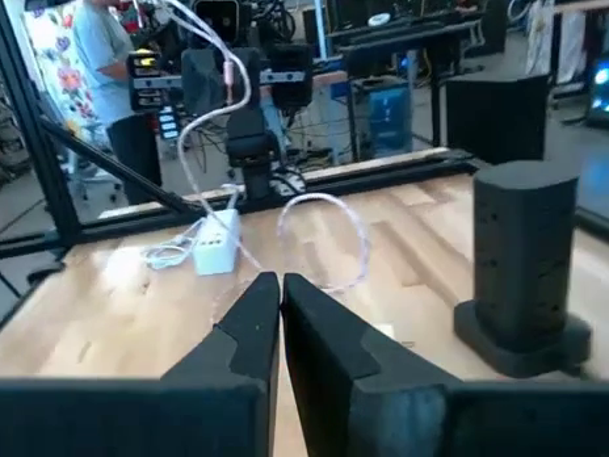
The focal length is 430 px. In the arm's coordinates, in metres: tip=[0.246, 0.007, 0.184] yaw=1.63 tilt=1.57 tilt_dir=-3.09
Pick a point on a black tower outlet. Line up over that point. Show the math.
Black tower outlet: at (516, 326)
Going straight down, the gripper lands: below the picture
Error right in the picture ~ 0.160 m
Error up in the picture ~ 0.167 m
Picture right, in the arm's axes = (cos(yaw), sin(yaw)) = (cos(1.63), sin(1.63)) = (-0.059, 0.998)
Picture up, in the arm's axes = (-sin(yaw), cos(yaw)) = (-0.998, -0.059)
Move = error right * picture right + error up * picture up = 0.160 * (-0.059, 0.998) + 0.167 * (-0.998, -0.059) = (-0.176, 0.150) m
New position = tip + move = (0.246, 0.007) + (-0.176, 0.150) = (0.070, 0.157) m
Length of the move = sqrt((-0.176)**2 + 0.150**2) = 0.231 m
Lined up to begin with (within 0.02 m)? 0.231 >= 0.02, so no
